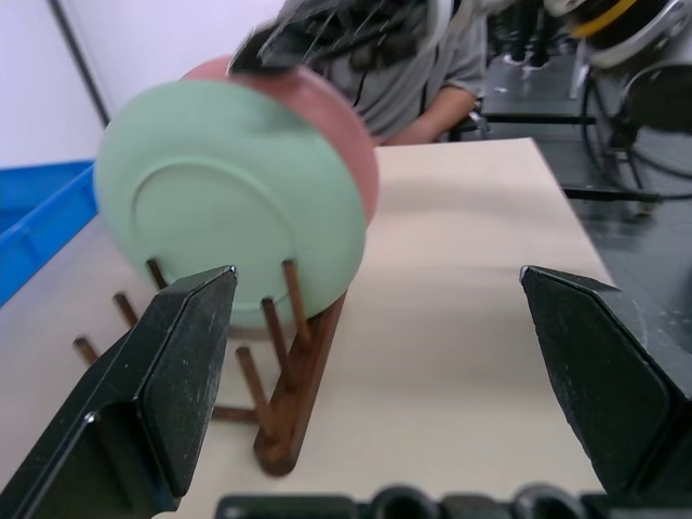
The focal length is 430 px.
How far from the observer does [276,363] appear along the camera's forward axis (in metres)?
0.322

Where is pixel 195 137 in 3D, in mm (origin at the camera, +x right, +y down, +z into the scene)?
(-82, -68, 233)

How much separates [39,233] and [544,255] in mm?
529

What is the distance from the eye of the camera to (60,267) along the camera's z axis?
0.474 metres

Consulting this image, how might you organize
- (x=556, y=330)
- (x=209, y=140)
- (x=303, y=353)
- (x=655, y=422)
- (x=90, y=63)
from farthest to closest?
(x=90, y=63) > (x=303, y=353) > (x=209, y=140) > (x=556, y=330) > (x=655, y=422)

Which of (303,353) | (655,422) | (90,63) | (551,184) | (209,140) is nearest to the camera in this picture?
(655,422)

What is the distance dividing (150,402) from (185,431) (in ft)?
0.046

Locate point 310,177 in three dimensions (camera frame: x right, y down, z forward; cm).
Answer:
(-2.0, -4.7, 24.1)

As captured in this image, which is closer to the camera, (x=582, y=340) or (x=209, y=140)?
(x=582, y=340)

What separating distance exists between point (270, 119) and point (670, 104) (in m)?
0.263

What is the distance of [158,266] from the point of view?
0.292 metres

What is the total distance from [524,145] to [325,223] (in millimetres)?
497

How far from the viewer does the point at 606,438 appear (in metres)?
0.071

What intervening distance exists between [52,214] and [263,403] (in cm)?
40.6

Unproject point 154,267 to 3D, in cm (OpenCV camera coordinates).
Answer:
(-13.0, 0.4, 28.9)

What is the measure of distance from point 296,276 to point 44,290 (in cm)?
33.0

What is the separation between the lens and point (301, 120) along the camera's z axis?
23.4cm

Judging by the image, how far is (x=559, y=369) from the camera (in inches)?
3.36

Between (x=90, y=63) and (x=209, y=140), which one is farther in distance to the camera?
(x=90, y=63)

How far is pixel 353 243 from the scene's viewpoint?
271 mm

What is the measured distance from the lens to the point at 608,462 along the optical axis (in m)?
0.070

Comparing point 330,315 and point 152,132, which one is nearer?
point 152,132

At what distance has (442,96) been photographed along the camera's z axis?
0.932 meters
